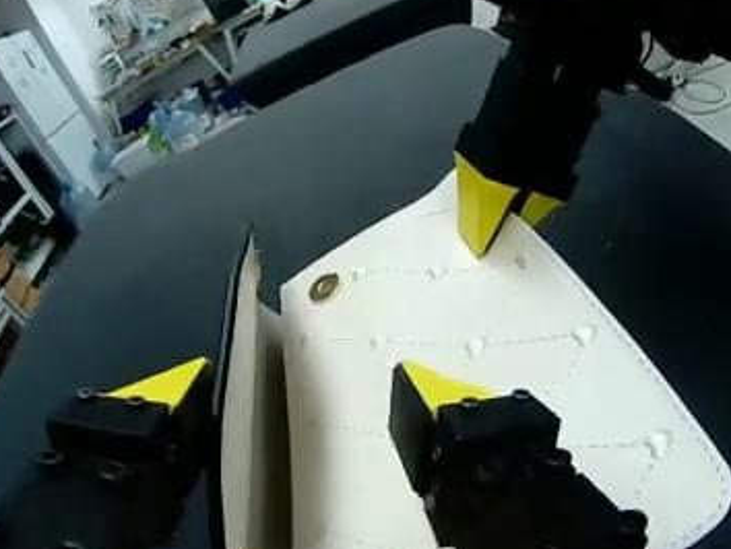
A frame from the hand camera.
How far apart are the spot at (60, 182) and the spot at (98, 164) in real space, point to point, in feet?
approx. 2.2 ft

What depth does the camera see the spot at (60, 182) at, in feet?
approx. 10.4 ft

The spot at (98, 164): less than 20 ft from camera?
yes

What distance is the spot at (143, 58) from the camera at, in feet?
approx. 13.5 ft

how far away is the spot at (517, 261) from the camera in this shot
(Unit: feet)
approx. 0.6 ft

